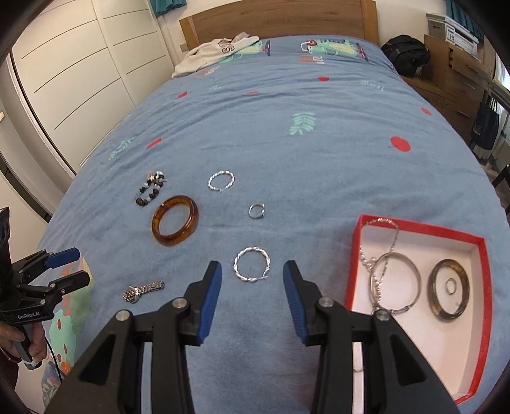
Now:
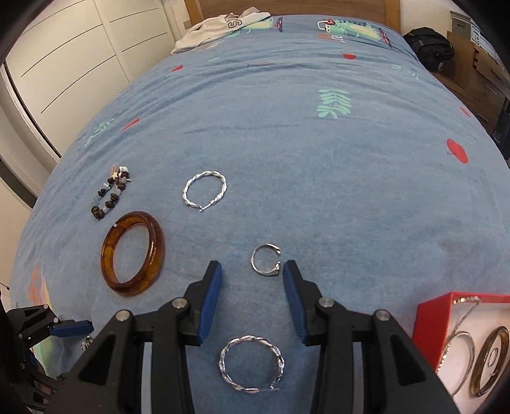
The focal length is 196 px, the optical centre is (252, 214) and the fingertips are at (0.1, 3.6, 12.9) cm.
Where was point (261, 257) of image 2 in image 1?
[254, 210]
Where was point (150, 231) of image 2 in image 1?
[190, 204]
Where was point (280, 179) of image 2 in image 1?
[264, 172]
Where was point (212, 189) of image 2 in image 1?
[226, 180]
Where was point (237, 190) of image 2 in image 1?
[240, 180]
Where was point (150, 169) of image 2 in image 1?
[182, 172]
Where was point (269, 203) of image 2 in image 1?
[258, 185]
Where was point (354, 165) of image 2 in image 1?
[309, 162]
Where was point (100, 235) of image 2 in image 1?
[147, 214]
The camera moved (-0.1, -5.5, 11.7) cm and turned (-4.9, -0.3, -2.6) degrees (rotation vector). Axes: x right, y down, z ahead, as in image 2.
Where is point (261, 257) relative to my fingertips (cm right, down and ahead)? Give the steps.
In image 1: (254, 210)
Lens distortion: small
With the camera's turn undone = (254, 210) rotated by (4.9, 0.3, 2.6) degrees = (256, 193)
Shift in y = 193 - 257 = -64 px
Pixels from centre = 193 - 214 = -21 px
Depth = (focal length * move down - pixels from centre * move ahead) / shift = (196 * (-5.5) - (-21) * 11.7) / (-64) = (-1078 - (-245.7)) / (-64) = -832.3 / (-64) = 13.0 cm
Right of the camera = (x - centre x) * depth / focal length = (261 - 252) * 13.0 / 196 = 0.6 cm
Down from the camera = (y - centre y) * depth / focal length = (257 - 214) * 13.0 / 196 = 2.9 cm
Offset = (right, down, depth) - fingertips = (0.6, 2.9, 13.0) - (0.1, 3.6, 12.9) = (0.5, -0.7, 0.1) cm
Would closing now pinch that exact spot? yes
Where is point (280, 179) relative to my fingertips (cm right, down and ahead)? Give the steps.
In image 1: (264, 172)
Lens distortion: small
With the camera's turn undone = (264, 172) rotated by (4.9, 0.3, 2.6) degrees = (268, 155)
Shift in y = 155 - 179 = -24 px
Pixels from centre = 155 - 214 = -59 px
Depth = (focal length * move down - pixels from centre * move ahead) / shift = (196 * (-5.5) - (-59) * 11.7) / (-24) = (-1078 - (-690.3)) / (-24) = -387.7 / (-24) = 16.2 cm
Right of the camera = (x - centre x) * depth / focal length = (280 - 252) * 16.2 / 196 = 2.3 cm
Down from the camera = (y - centre y) * depth / focal length = (179 - 214) * 16.2 / 196 = -2.9 cm
Offset = (right, down, depth) - fingertips = (2.3, -2.9, 16.2) - (0.1, 3.6, 12.9) = (2.2, -6.5, 3.3) cm
Would closing now pinch that exact spot? no
